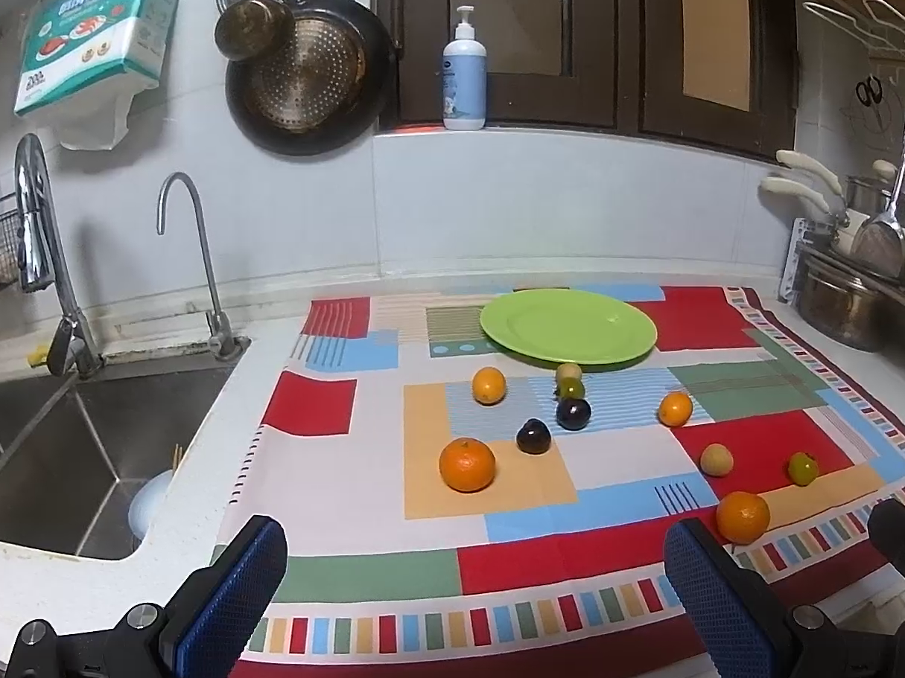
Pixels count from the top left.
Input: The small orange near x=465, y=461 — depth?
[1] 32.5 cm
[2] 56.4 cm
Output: 1
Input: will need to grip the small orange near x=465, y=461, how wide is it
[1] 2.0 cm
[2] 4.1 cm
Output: 2
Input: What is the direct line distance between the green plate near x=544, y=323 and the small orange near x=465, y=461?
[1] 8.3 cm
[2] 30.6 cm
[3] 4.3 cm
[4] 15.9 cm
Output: 2
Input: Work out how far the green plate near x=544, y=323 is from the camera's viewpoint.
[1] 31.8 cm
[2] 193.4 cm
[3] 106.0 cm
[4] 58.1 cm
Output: 4
